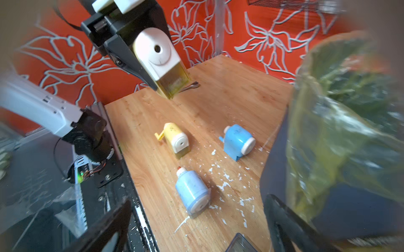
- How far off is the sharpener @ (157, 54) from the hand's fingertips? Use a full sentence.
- The sharpener @ (157, 54) lies roughly 16.0 cm from the fingertips.
